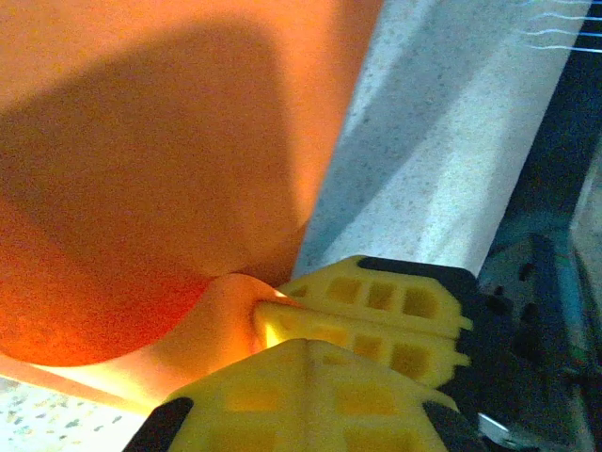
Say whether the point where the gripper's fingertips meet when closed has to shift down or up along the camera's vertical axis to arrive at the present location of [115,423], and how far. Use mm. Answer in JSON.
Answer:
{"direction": "down", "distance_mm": 19}

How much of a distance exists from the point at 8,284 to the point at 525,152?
0.54 metres

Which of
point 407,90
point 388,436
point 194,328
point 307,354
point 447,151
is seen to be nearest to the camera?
point 388,436

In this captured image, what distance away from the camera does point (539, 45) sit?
1.019 feet

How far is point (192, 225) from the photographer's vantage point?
93 mm

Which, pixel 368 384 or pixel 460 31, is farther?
pixel 460 31

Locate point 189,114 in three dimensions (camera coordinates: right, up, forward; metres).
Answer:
(-0.024, 0.024, 0.080)

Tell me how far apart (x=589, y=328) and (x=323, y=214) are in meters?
0.09

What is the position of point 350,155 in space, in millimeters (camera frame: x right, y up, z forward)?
(19, 26, 139)

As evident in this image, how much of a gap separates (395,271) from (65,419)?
0.322 ft

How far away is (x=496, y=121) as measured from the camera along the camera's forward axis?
293 mm

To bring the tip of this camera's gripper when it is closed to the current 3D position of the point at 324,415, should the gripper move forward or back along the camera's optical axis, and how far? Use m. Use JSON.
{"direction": "back", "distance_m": 0.035}

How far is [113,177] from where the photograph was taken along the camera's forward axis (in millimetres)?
72

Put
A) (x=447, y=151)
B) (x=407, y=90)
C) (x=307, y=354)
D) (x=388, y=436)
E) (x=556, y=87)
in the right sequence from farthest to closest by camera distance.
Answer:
(x=556, y=87) → (x=447, y=151) → (x=407, y=90) → (x=307, y=354) → (x=388, y=436)

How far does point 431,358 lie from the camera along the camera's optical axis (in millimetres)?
97

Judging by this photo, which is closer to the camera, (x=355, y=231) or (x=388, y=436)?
(x=388, y=436)

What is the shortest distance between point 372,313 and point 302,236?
39 millimetres

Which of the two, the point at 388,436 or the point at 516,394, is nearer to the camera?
the point at 388,436

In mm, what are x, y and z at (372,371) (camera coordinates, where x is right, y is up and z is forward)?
(14, -29, 72)

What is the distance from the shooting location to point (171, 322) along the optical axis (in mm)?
99

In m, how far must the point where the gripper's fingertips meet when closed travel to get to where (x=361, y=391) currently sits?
0.03

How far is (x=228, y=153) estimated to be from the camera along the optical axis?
0.09m

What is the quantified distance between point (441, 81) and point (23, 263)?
182 mm

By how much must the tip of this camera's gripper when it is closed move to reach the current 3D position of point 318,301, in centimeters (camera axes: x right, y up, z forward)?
(0.4, 1.0, 2.3)

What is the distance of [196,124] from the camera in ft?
0.27

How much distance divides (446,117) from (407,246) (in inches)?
3.21

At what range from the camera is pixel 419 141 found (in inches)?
7.31
